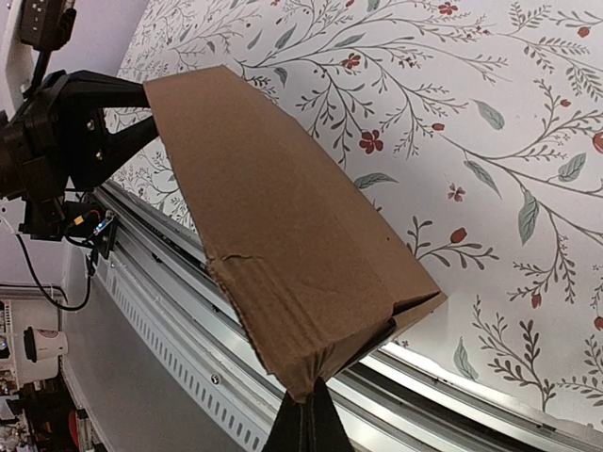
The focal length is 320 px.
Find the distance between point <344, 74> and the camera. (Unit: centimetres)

Estimated at 23.4 cm.

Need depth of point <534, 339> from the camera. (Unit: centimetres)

About 14.1 cm.

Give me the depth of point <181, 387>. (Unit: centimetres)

Point <181, 387> sits about 31.2 cm away.

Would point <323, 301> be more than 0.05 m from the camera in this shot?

Yes

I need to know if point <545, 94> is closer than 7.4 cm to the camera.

No

